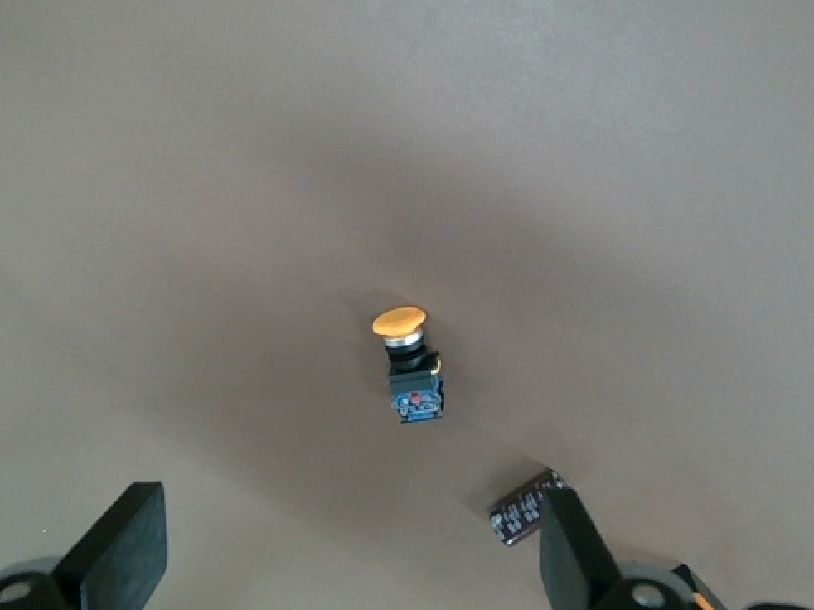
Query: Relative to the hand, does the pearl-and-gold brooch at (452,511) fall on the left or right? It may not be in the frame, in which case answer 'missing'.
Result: missing
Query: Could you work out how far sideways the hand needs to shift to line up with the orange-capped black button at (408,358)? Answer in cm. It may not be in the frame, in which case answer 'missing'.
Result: right: 1.8 centimetres
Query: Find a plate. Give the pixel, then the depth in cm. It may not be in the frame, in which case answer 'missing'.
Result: missing
